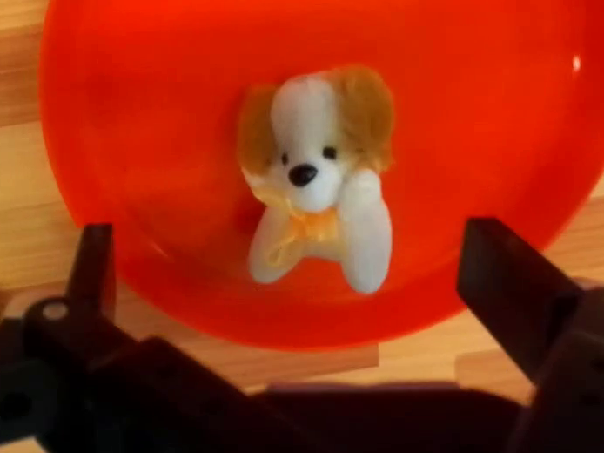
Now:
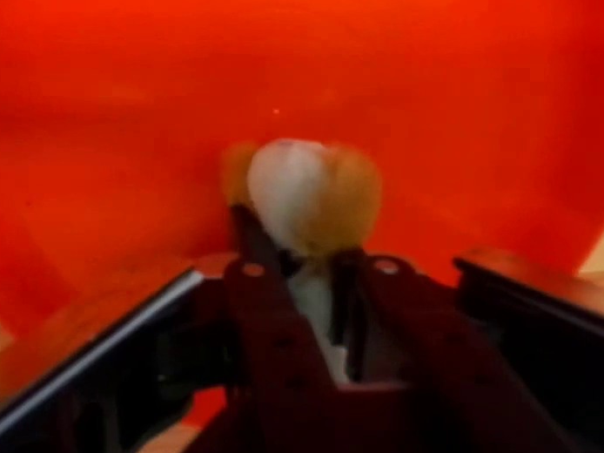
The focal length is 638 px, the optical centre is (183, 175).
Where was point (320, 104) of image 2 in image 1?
[368, 68]
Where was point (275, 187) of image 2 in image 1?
moved
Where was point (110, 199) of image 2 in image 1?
[193, 161]
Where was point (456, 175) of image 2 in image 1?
[483, 120]
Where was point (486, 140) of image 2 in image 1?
[507, 89]
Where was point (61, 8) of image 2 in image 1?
[149, 2]
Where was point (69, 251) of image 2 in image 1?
[160, 208]
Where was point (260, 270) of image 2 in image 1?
on the gripper
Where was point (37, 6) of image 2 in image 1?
[130, 2]
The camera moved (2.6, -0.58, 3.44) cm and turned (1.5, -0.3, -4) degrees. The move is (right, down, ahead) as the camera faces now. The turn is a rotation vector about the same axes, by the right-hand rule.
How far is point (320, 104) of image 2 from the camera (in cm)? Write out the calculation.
Same point in image 1: (368, 68)
Lens distortion: small
Without the rotation = (368, 68) rotated by (-1.5, 0.3, 4) degrees = (377, 98)
Parallax in x = 377 − 320 = 57 px
Pixels from centre = 377 − 183 = 194 px
Depth = (focal length × move right − pixels from centre × move ahead) / parallax = (638 × 2.6 − 194 × 3.44) / 57 = (1658.8 − 667.36) / 57 = 991.44 / 57 = 17.4 cm
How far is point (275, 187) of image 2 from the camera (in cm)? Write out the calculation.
Same point in image 1: it moved, so can't triangulate
Depth ≈ 15.4 cm
